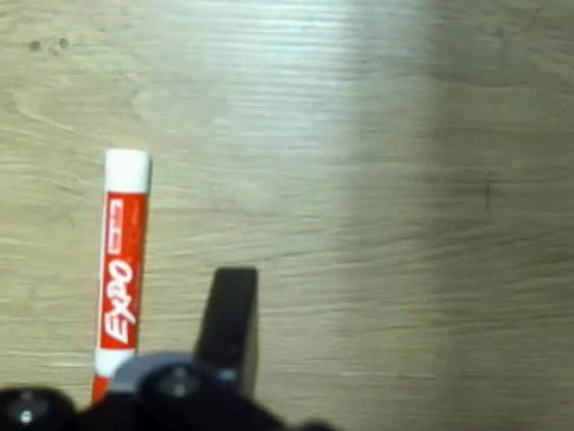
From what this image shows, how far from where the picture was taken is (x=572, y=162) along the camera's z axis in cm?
37.4

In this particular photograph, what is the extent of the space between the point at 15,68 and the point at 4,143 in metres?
0.032

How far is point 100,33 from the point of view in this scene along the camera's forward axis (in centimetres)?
37.1

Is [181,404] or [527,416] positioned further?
[527,416]

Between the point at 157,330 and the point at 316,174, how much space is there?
96 mm

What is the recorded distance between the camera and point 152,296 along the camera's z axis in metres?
0.374

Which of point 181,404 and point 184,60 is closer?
point 181,404

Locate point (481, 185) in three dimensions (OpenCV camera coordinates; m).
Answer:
(0.084, -0.013, 0.374)

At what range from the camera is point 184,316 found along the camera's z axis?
14.73 inches

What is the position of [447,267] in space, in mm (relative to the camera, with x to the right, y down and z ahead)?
(70, 22, 374)

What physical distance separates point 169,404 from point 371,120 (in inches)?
10.67

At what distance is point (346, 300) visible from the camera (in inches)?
14.74

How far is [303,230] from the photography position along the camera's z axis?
1.225 ft

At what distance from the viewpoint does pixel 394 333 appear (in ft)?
1.230

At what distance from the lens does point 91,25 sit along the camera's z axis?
1.217 feet

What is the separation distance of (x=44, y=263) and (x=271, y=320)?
10.0cm

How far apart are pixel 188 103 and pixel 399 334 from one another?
5.29 inches

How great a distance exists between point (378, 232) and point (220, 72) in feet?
0.315

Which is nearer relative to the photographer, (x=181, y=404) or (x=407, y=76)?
(x=181, y=404)

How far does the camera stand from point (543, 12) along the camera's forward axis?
37.3 cm

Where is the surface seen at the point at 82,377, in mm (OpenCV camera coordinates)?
(-88, 69, 374)
